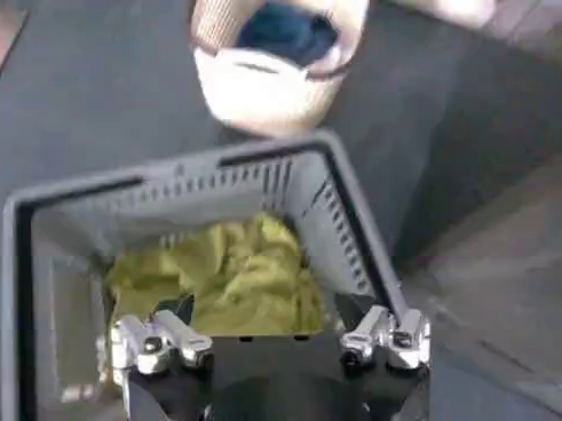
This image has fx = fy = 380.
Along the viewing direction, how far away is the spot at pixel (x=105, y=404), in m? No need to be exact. Depth: 0.46 meters.
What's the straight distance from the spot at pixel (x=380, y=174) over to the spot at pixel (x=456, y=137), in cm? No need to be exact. Close to 17 centimeters.
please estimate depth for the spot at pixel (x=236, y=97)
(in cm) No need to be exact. It's 61 centimeters away.
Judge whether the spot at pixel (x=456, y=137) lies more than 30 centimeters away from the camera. yep
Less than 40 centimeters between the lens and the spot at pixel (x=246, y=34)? nope
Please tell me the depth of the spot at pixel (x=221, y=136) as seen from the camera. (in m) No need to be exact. I'd say 0.71 meters.
